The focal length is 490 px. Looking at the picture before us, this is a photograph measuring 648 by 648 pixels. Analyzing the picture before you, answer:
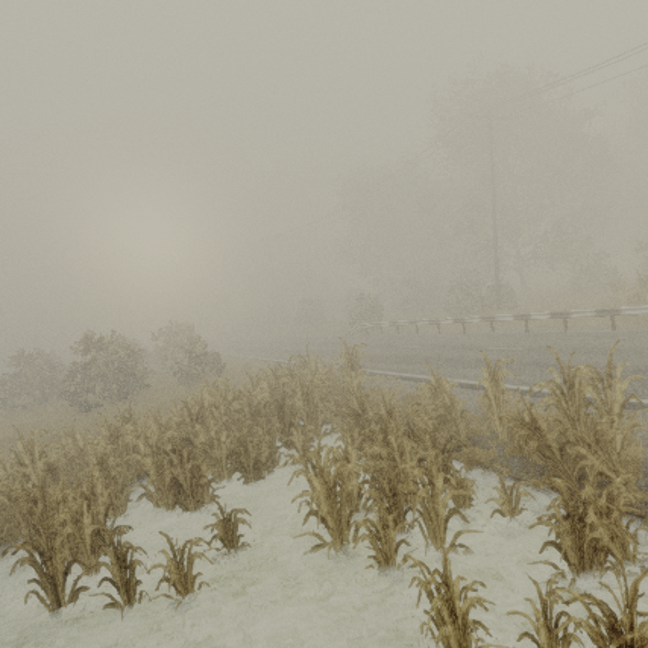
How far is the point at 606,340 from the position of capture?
15.5 meters

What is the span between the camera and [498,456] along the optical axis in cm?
875

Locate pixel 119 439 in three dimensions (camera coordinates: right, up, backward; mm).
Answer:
(-4594, -2625, -10706)

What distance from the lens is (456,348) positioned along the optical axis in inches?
771

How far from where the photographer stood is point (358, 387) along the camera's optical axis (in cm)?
1323

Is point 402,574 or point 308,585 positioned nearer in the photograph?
point 402,574

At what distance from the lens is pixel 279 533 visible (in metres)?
8.62

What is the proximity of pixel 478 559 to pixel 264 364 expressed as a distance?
74.4 ft

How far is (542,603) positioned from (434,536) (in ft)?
8.01

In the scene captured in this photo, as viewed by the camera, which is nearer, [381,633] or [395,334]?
[381,633]

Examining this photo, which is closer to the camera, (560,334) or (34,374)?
(560,334)

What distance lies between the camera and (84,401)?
23376mm

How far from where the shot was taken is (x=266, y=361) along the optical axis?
29768mm

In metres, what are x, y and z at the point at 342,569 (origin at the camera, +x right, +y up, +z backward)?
(0.27, -3.71, -6.98)

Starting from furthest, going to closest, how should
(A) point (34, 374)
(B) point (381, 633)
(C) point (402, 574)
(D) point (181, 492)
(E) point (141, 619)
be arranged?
(A) point (34, 374)
(D) point (181, 492)
(E) point (141, 619)
(C) point (402, 574)
(B) point (381, 633)

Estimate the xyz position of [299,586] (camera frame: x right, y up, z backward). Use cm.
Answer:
(-37, -399, -701)

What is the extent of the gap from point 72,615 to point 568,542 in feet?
23.1

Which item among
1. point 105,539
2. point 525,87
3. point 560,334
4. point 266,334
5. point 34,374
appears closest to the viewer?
point 105,539

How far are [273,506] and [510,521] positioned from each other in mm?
4890

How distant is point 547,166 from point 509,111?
4937mm

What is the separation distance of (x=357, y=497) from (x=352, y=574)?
1294 mm

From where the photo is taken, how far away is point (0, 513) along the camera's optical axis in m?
9.13
